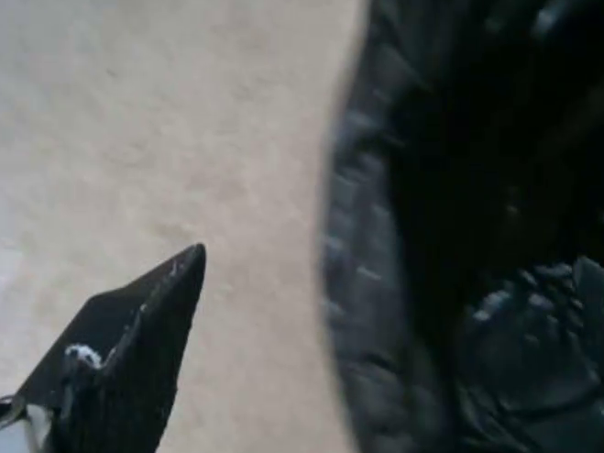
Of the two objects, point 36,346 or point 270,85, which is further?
point 270,85

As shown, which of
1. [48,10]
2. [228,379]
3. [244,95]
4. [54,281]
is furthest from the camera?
[48,10]

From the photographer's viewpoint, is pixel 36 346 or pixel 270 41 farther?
pixel 270 41

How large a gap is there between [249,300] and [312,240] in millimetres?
59

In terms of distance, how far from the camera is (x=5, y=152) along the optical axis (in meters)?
0.41

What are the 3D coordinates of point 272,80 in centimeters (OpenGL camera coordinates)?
(-2.5, 9.7, -41.3)

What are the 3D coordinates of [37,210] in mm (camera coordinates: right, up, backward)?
(-216, 9, -386)

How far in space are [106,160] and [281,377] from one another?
0.21 metres

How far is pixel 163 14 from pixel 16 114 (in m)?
0.15

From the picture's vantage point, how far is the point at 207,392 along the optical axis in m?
0.31

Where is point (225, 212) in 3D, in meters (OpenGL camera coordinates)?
(-0.059, 0.007, -0.366)

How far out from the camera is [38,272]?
364mm

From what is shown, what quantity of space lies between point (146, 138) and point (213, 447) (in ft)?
0.69

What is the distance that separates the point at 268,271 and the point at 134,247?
0.356 ft

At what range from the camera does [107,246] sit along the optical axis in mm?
366

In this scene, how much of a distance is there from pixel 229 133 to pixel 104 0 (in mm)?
188

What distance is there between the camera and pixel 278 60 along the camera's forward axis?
421mm

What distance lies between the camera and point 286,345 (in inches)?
12.58

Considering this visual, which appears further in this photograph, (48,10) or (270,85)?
(48,10)

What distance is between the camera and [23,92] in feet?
1.43

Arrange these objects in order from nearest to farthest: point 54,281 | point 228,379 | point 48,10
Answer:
1. point 228,379
2. point 54,281
3. point 48,10

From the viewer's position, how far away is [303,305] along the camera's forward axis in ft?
1.08

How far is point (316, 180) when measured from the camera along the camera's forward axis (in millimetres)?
370
